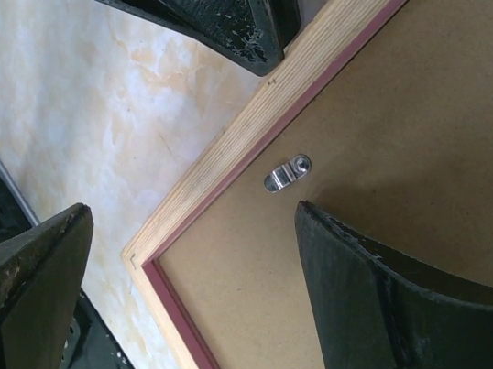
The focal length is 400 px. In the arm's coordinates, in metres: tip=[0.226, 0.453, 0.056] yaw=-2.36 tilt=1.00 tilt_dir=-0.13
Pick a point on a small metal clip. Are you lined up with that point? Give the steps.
Small metal clip: pixel (291, 169)
Spot straight below the gripper: (243, 196)
Offset right in the picture ~ 0.024 m
Offset up in the picture ~ 0.016 m
Picture right, in the arm's axes = (cos(yaw), sin(yaw)) = (cos(-2.36), sin(-2.36)) = (-0.710, -0.704)
Picture up, in the arm's axes = (-sin(yaw), cos(yaw)) = (0.704, -0.710)
Move = offset right * picture right + offset up * picture up = 0.024 * (-0.710, -0.704) + 0.016 * (0.704, -0.710) = (-0.006, -0.028) m
New position = tip + move = (0.226, 0.453) + (-0.006, -0.028) = (0.220, 0.425) m
Distance to move = sqrt((-0.006)**2 + (-0.028)**2) = 0.029 m
Lined up (within 0.02 m)? 0.029 >= 0.02, so no
